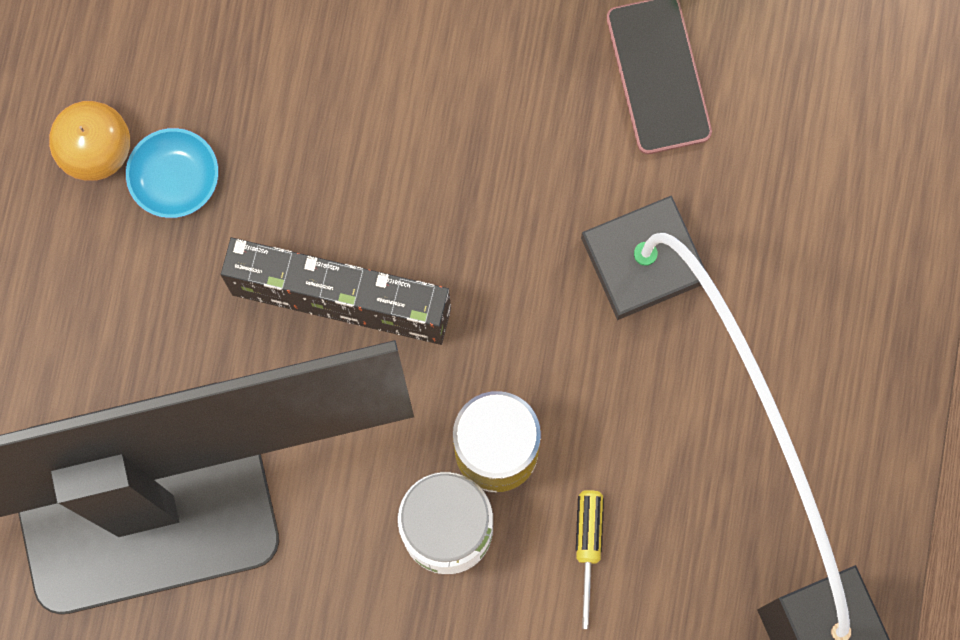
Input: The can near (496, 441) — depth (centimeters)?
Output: Somewhere near 182 cm.
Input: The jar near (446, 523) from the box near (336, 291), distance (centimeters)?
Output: Somewhere around 22 cm.
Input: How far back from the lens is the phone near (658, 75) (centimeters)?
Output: Its depth is about 198 cm.
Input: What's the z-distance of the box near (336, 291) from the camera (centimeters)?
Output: It's 186 cm away.
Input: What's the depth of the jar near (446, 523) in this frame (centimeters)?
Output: That's 181 cm.
